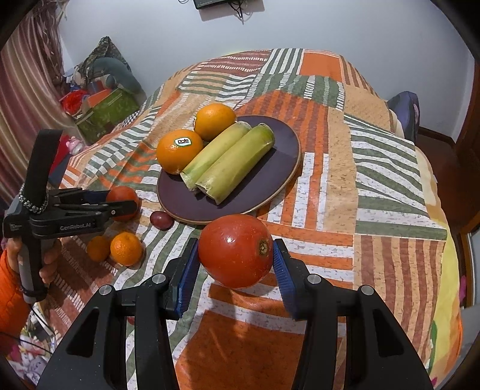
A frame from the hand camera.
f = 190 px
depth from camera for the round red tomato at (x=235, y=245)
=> 97 millimetres
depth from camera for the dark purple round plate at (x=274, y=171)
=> 194 millimetres
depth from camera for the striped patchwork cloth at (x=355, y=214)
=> 152 millimetres
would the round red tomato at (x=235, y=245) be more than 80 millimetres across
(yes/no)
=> no
